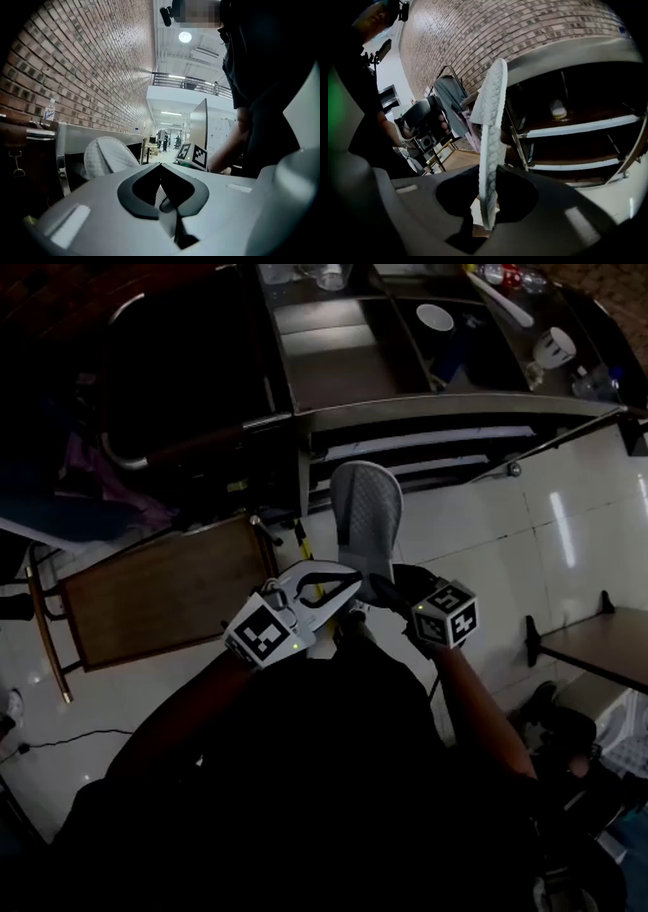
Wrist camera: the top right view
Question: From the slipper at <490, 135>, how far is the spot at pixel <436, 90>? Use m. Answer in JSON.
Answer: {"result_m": 0.653}

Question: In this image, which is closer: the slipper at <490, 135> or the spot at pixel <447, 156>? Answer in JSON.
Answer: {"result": "slipper at <490, 135>"}

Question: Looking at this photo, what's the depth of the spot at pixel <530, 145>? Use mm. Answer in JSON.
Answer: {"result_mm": 613}

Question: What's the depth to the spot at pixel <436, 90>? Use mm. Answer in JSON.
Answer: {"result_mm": 489}

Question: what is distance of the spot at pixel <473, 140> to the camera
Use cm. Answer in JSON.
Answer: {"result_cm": 69.3}

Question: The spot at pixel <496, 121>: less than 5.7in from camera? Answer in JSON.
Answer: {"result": true}

